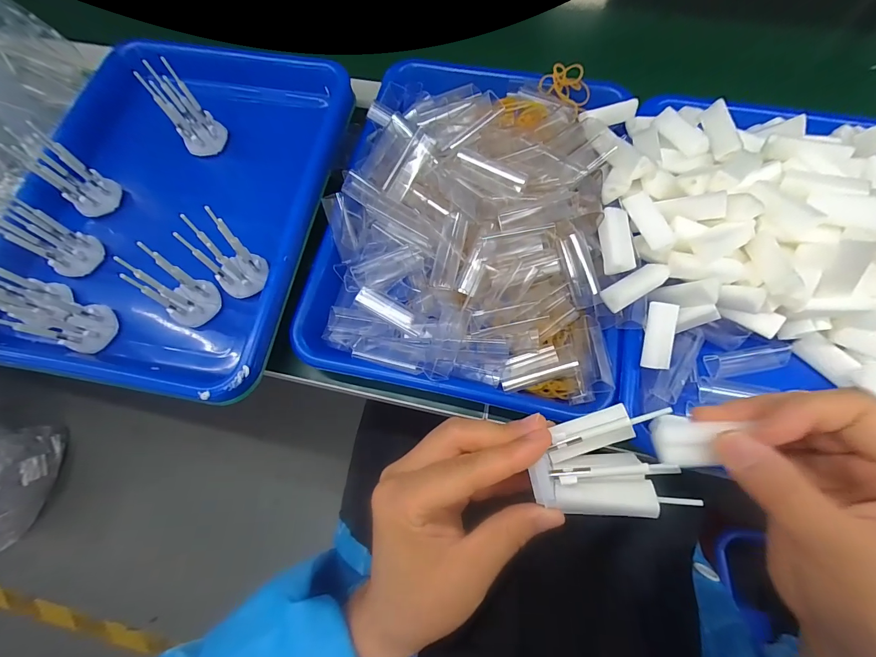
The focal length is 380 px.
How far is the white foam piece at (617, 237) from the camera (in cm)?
27.1
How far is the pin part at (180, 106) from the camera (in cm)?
33.8
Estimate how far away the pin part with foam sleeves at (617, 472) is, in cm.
18.9
